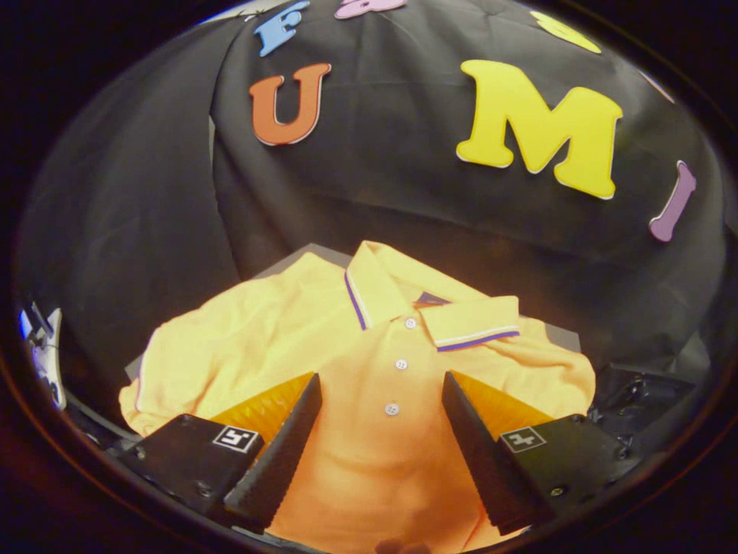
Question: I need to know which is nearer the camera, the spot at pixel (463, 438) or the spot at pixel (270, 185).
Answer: the spot at pixel (463, 438)

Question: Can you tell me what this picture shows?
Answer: A wide-angle view past two gripper fingers shows a polo shirt laid out in front of a dark cloth backdrop decorated with colourful letters.

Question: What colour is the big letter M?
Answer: Bright yellow

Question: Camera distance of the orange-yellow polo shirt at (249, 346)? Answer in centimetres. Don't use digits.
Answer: seventeen centimetres

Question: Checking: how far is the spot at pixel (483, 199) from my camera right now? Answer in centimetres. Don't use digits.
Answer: forty-eight centimetres

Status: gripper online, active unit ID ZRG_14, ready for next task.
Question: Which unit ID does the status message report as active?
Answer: The active unit ID is ZRG_14.

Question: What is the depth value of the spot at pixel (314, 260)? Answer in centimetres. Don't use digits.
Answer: twenty-seven centimetres

